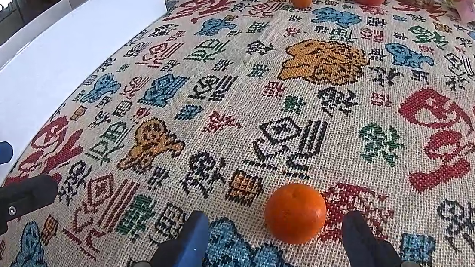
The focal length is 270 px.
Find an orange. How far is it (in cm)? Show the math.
Pixel: (295, 211)
Endpoints: (268, 199), (322, 226)
Size in pixels = √((322 - 268)² + (226 - 199)²) = 60 px
Real size ≈ 3.1 cm
Depth = focal length × real size / size in pixels = 270 × 3.1 / 60 = 13.9 cm
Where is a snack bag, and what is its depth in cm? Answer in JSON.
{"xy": [474, 5], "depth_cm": 31.2}
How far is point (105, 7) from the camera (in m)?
0.283
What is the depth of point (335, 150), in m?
0.181
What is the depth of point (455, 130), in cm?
18.6
